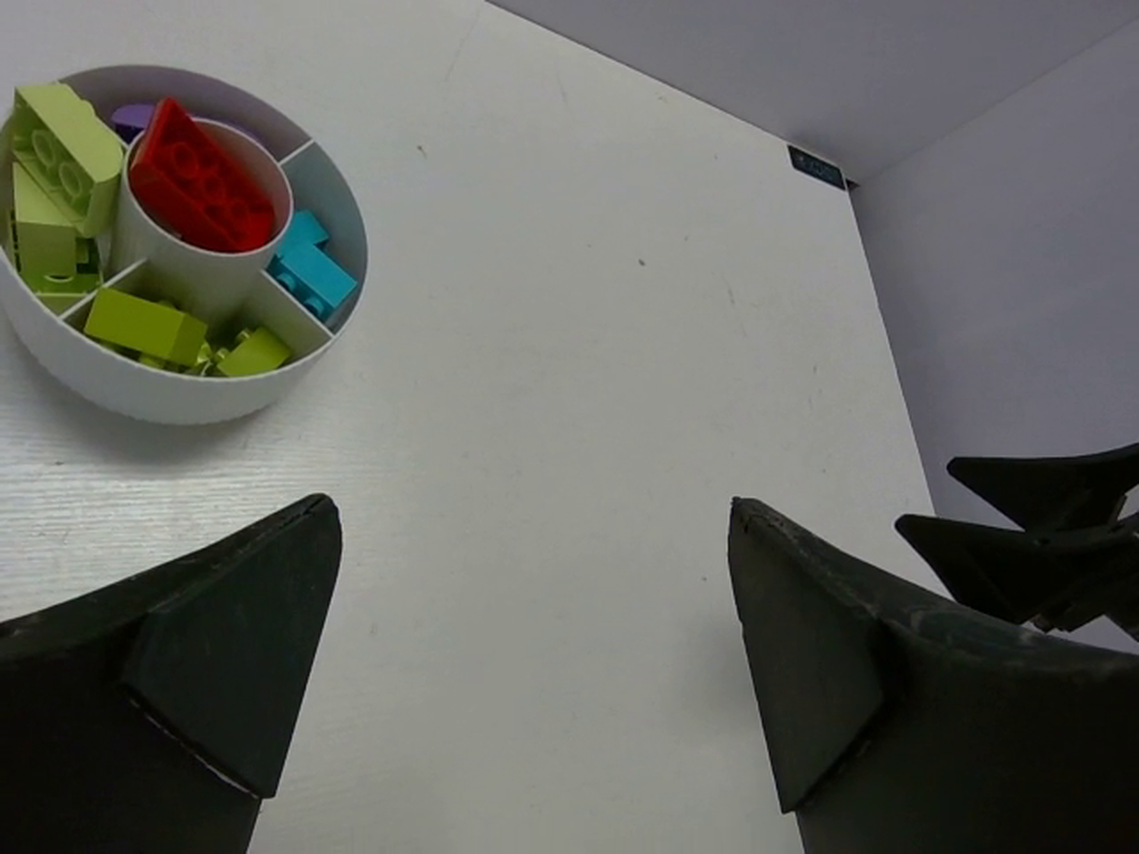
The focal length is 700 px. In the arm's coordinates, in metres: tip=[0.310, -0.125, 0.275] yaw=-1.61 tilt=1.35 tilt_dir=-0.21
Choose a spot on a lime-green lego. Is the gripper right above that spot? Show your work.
Lime-green lego: at (73, 155)
Spot straight below the gripper: (237, 635)
Gap right in the image ≈ -0.111 m
Gap up in the image ≈ 0.153 m
Image right, in the arm's axes = (cos(yaw), sin(yaw)) = (cos(-1.61), sin(-1.61)) = (-0.039, -0.999)
Image up, in the arm's axes = (-sin(yaw), cos(yaw)) = (0.999, -0.039)
Move = gap right × image right + gap up × image up = -0.111 × (-0.039, -0.999) + 0.153 × (0.999, -0.039) = (0.157, 0.105) m
Target = tip + move = (0.310, -0.125) + (0.157, 0.105) = (0.467, -0.020) m
Distance to move = √(0.157² + 0.105²) = 0.189 m
Lined up (within 0.02 m)? 0.189 ≥ 0.02, so no
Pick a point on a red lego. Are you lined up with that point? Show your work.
Red lego: at (187, 182)
Spot straight below the gripper: (237, 635)
Gap right in the image ≈ -0.074 m
Gap up in the image ≈ 0.152 m
Image right, in the arm's axes = (cos(yaw), sin(yaw)) = (cos(-1.61), sin(-1.61)) = (-0.039, -0.999)
Image up, in the arm's axes = (-sin(yaw), cos(yaw)) = (0.999, -0.039)
Move = gap right × image right + gap up × image up = -0.074 × (-0.039, -0.999) + 0.152 × (0.999, -0.039) = (0.155, 0.068) m
Target = tip + move = (0.310, -0.125) + (0.155, 0.068) = (0.465, -0.057) m
Distance to move = √(0.155² + 0.068²) = 0.169 m
Lined up (within 0.02 m)? 0.169 ≥ 0.02, so no
